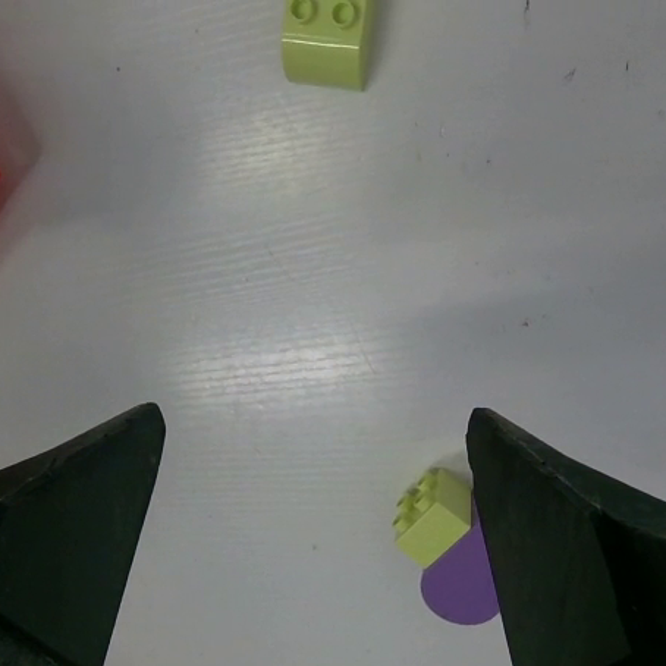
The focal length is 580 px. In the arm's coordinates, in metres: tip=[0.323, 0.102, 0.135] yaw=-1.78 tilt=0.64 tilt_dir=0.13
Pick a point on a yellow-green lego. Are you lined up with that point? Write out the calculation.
Yellow-green lego: at (326, 33)
Spot straight below the gripper: (389, 318)
Error right in the image ≈ -0.022 m
Error up in the image ≈ 0.114 m
Image right, in the arm's axes = (cos(yaw), sin(yaw)) = (cos(-1.78), sin(-1.78)) = (-0.208, -0.978)
Image up, in the arm's axes = (-sin(yaw), cos(yaw)) = (0.978, -0.208)
Move = error right × image right + error up × image up = -0.022 × (-0.208, -0.978) + 0.114 × (0.978, -0.208) = (0.116, -0.002) m
New position = tip + move = (0.323, 0.102) + (0.116, -0.002) = (0.439, 0.100) m
Length of the move = √(0.116² + (-0.002)²) = 0.116 m
Lined up (within 0.02 m)? 0.116 ≥ 0.02, so no
